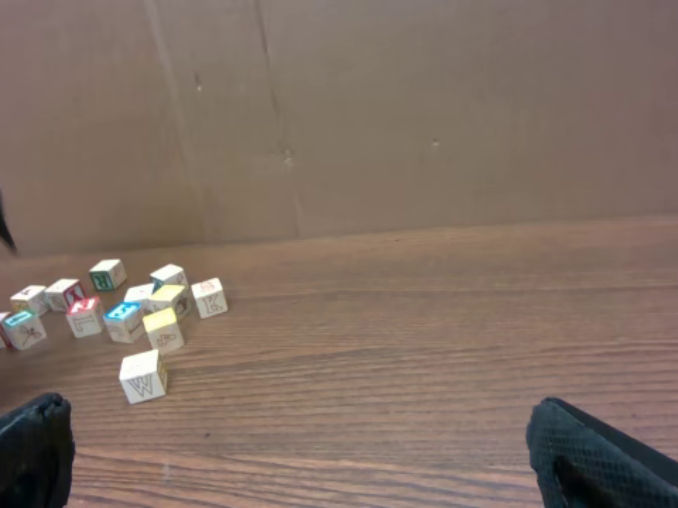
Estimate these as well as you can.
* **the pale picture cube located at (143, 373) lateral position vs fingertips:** left: 14.1 centimeters
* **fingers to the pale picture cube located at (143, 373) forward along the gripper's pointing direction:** 23.1 centimeters
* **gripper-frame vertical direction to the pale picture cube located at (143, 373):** down
